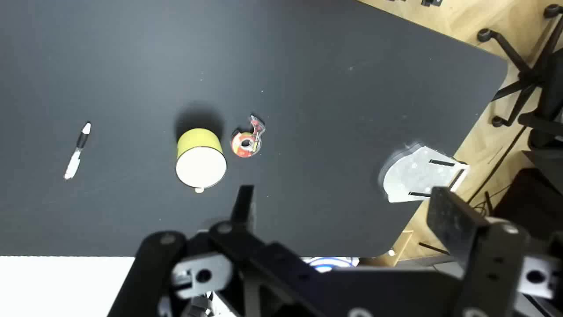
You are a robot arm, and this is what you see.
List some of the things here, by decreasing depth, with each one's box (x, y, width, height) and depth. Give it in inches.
black office chair: [477, 4, 86, 144]; 57.9 in
red tape dispenser: [231, 115, 34, 43]; 27.4 in
white and black pen: [64, 122, 27, 58]; 24.7 in
yellow mug: [175, 128, 52, 65]; 23.8 in

